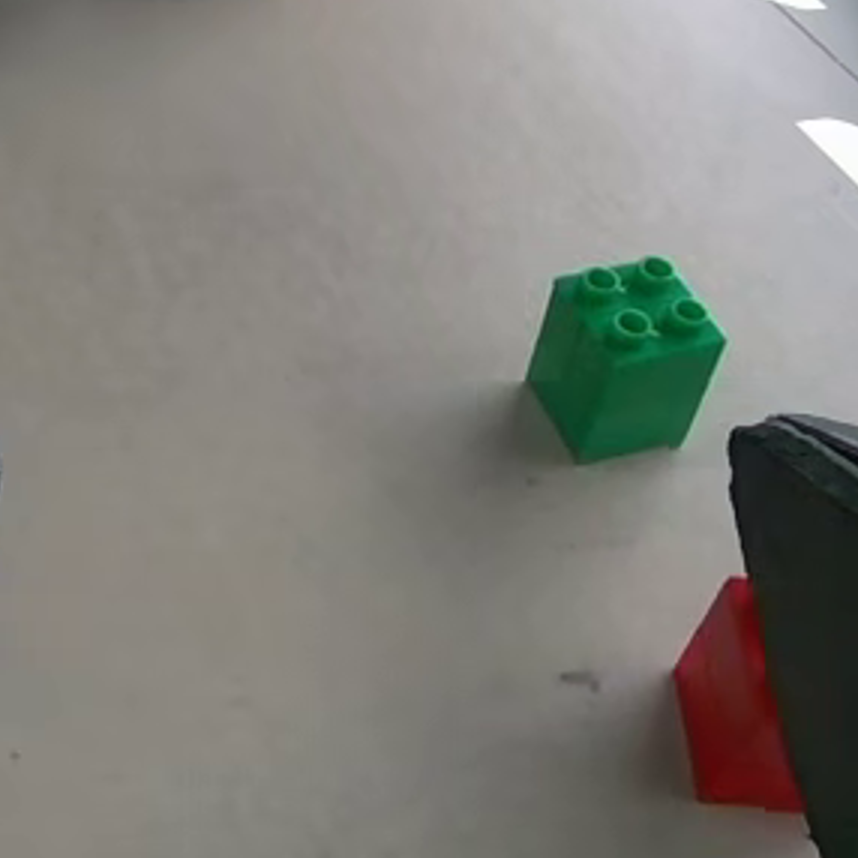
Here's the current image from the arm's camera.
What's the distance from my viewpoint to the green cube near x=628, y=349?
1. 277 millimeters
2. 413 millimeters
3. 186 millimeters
1
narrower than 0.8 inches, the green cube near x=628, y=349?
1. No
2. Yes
1
